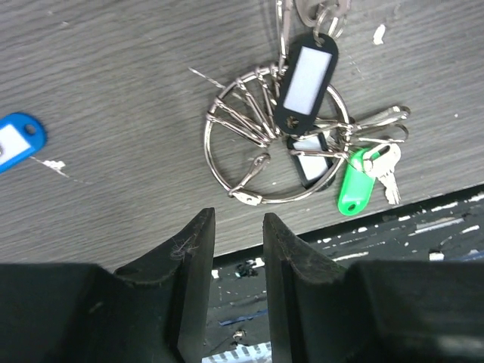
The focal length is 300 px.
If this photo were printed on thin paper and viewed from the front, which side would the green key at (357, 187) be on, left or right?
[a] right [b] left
[a] right

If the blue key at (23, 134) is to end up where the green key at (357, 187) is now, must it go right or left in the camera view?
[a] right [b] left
[a] right

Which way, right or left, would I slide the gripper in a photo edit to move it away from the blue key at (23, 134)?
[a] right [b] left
[a] right

